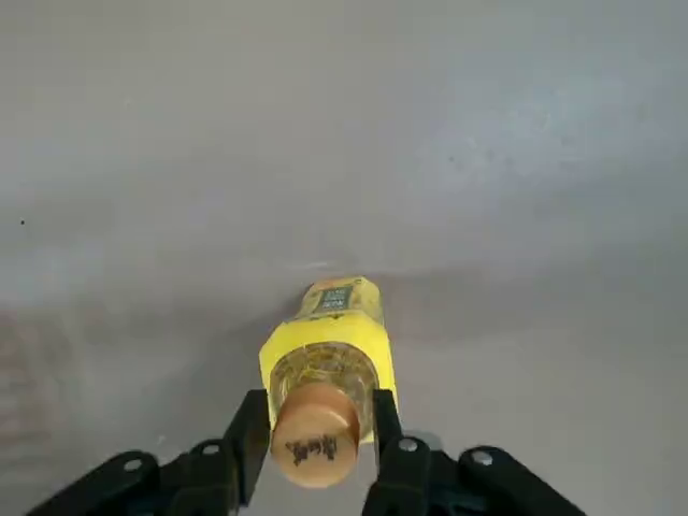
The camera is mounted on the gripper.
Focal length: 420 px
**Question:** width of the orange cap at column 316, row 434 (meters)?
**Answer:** 0.028 m

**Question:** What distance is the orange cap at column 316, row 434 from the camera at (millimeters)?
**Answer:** 137 mm

